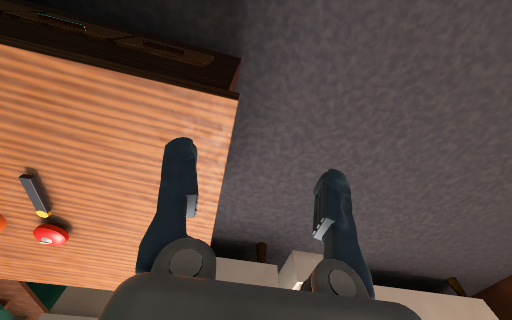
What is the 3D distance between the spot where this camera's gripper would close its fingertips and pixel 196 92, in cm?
32.0

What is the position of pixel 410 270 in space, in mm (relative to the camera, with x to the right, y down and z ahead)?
(1705, 1219, 2237)

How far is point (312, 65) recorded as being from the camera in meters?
1.068

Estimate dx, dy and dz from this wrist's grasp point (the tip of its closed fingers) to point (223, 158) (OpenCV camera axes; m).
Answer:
(-0.078, -0.008, 0.352)

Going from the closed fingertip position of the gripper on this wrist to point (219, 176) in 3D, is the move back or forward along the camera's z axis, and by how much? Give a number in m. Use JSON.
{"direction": "forward", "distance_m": 0.383}

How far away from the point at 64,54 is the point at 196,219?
0.468 m

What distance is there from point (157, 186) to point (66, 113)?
238 mm

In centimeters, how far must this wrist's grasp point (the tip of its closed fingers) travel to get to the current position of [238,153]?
126.5

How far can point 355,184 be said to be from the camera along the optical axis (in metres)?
1.534

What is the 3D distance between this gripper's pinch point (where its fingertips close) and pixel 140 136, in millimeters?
413

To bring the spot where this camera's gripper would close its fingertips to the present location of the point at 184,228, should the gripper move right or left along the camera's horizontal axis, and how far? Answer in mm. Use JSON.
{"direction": "left", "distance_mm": 27}

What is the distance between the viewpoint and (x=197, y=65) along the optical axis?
70.2 centimetres

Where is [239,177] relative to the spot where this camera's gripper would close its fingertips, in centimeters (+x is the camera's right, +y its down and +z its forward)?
(-12.4, 12.5, 137.7)

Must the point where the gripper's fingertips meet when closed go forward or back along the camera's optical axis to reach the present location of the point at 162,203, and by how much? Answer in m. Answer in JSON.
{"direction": "back", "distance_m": 0.046}

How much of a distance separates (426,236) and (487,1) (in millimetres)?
1814

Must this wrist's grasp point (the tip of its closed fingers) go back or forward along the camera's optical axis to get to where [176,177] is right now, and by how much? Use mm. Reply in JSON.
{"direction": "back", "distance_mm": 34}

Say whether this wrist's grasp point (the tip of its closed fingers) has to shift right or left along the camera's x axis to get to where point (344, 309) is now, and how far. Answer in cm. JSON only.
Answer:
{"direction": "right", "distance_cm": 1.8}

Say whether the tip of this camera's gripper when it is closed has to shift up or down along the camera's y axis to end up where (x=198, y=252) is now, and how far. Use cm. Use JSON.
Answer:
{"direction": "down", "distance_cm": 2.4}

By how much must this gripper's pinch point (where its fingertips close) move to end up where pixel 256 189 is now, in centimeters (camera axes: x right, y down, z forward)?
(0.2, 22.3, 144.4)

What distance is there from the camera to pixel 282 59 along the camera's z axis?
105.2 centimetres
